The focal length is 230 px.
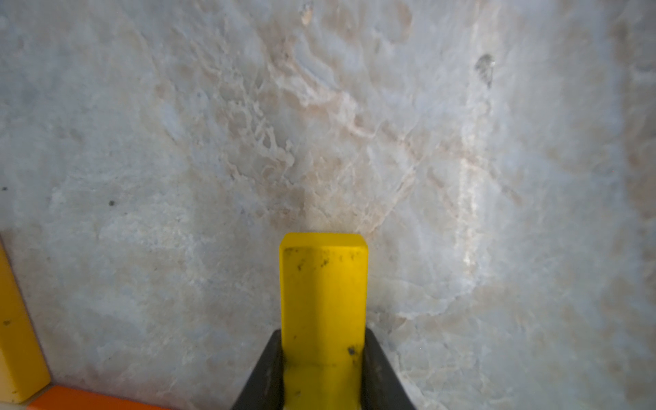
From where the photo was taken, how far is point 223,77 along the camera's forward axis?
0.086 metres

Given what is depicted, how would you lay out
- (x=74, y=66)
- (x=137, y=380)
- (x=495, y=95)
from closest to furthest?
1. (x=495, y=95)
2. (x=74, y=66)
3. (x=137, y=380)

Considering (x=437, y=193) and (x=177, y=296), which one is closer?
(x=437, y=193)

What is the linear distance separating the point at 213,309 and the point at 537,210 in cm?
13.4

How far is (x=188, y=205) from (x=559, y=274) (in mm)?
143

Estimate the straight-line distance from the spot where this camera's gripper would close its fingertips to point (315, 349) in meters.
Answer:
0.016

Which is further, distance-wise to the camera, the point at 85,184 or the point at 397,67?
the point at 85,184

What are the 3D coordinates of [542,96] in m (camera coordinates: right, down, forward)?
(0.067, -0.032, 0.070)

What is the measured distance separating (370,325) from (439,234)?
0.045m

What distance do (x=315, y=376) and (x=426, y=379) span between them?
4.9 centimetres

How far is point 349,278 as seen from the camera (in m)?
0.076

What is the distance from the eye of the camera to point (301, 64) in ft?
0.263

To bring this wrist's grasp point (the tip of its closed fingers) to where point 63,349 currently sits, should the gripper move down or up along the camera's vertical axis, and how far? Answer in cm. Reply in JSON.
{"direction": "down", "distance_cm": 2.7}

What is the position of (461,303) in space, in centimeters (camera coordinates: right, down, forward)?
(5.2, 3.3, 8.6)

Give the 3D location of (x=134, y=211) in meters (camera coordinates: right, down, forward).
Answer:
(-0.087, 0.001, 0.105)

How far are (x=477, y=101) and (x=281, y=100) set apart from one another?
0.215ft

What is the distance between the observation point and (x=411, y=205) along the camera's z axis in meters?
0.083

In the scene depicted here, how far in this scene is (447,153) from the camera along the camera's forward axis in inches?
3.05

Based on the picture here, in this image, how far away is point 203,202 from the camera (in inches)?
3.85

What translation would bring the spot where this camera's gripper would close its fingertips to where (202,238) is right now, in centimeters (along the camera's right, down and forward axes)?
(-5.4, -3.8, 0.6)

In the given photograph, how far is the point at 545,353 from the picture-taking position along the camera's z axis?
8.4cm

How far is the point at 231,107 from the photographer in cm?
8.8

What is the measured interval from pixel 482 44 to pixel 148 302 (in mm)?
169

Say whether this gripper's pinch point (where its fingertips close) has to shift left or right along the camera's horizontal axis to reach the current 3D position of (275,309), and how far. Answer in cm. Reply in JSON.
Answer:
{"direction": "left", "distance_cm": 2.2}

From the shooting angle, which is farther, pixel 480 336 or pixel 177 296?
pixel 177 296

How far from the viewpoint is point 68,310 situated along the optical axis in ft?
0.414

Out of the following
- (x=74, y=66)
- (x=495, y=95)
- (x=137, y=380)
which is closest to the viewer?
(x=495, y=95)
